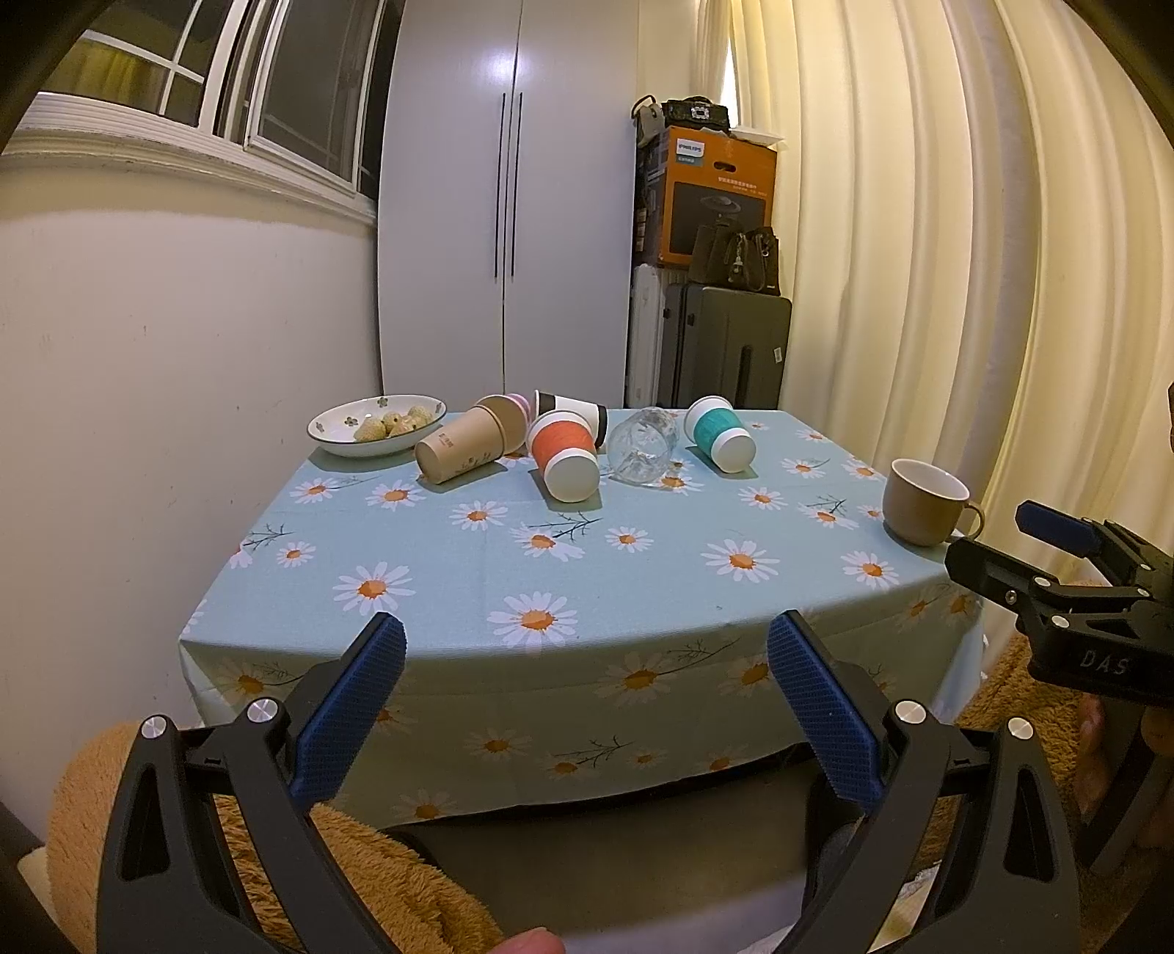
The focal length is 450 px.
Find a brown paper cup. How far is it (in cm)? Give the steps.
Location: (470, 442)
Edges: (420, 469), (499, 424)
Apparent size = sqrt((499 - 420)^2 + (469 - 424)^2) = 91 px
Actual size: about 10.3 cm
Distance = focal length * actual size / apparent size = 450 * 10.3 / 91 = 50.9 cm
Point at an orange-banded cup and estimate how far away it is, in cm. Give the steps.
Location: (560, 442)
Edges: (539, 468), (594, 442)
Apparent size = sqrt((594 - 539)^2 + (468 - 442)^2) = 61 px
Actual size: about 6.3 cm
Distance = focal length * actual size / apparent size = 450 * 6.3 / 61 = 46.5 cm
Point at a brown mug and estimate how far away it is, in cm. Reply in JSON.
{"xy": [923, 505], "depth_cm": 36.9}
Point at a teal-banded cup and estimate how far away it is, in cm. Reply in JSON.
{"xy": [715, 428], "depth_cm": 54.2}
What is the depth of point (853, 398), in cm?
119.2
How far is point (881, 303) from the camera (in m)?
1.004
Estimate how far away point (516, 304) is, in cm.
167.2
